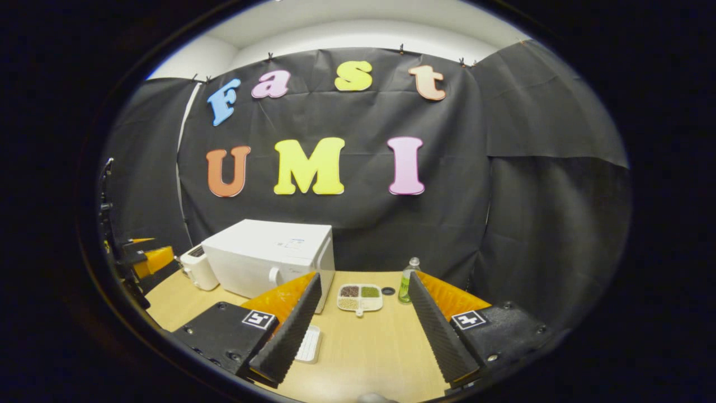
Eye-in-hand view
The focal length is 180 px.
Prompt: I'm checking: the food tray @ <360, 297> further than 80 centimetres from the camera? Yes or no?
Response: No.

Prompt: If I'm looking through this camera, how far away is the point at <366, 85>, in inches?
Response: 28.3

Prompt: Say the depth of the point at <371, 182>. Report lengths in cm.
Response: 81.3

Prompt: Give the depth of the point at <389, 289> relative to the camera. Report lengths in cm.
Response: 61.7

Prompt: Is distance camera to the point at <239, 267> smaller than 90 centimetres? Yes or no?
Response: Yes.

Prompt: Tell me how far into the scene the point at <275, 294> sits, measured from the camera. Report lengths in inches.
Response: 4.0

